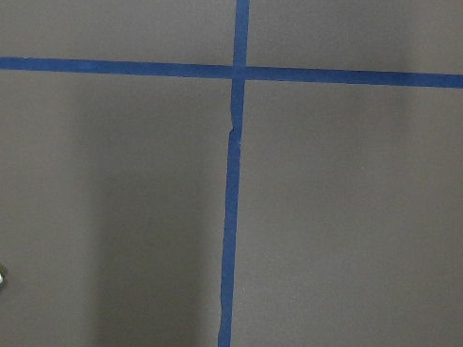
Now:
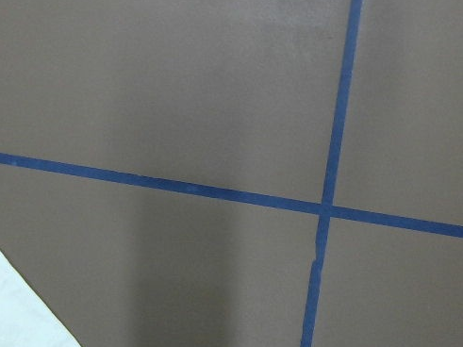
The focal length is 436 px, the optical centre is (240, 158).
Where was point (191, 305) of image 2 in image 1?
[101, 196]
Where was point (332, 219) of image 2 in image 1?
[246, 82]
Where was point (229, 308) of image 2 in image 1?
[143, 195]
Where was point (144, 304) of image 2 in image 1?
[49, 200]
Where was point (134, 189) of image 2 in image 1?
[21, 73]
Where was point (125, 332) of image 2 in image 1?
[33, 233]
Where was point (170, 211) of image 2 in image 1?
[64, 94]
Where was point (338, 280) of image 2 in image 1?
[260, 150]
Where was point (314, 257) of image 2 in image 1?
[231, 127]
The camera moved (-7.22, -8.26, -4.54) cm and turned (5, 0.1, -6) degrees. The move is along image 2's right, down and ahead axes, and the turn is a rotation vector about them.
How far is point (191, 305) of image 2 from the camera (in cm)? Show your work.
Same point in image 1: (101, 196)
Lens distortion: small
With the camera's turn undone = (101, 196) rotated by (-5, -0.1, 6) degrees = (94, 220)
Shift in x = 94 - 191 = -97 px
Pixels from centre = 94 - 240 = -146 px
Depth = (focal length · move right - pixels from centre · move ahead) / shift = (436 · (-7.22) - (-146) · (-4.54)) / (-97) = (-3147.92 - 662.84) / (-97) = -3810.76 / (-97) = 39.3 cm
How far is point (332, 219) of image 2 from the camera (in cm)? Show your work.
Same point in image 1: (246, 82)
Lens distortion: small
With the camera's turn undone = (246, 82) rotated by (-5, -0.1, 6) degrees = (251, 122)
Shift in y = 122 - 219 = -97 px
Pixels from centre = 122 - 158 = -36 px
Depth = (focal length · move down - pixels from centre · move ahead) / shift = (436 · (-8.26) - (-36) · (-4.54)) / (-97) = (-3601.36 - 163.44) / (-97) = -3764.8 / (-97) = 38.8 cm
